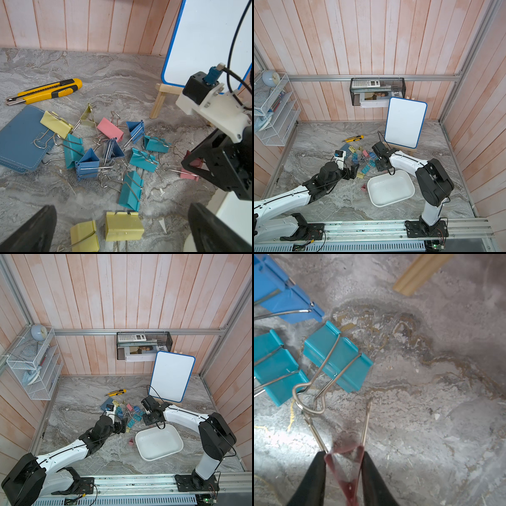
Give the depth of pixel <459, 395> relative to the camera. 16cm
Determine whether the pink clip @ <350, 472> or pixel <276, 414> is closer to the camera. pixel <276, 414>
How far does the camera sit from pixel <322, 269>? 11cm
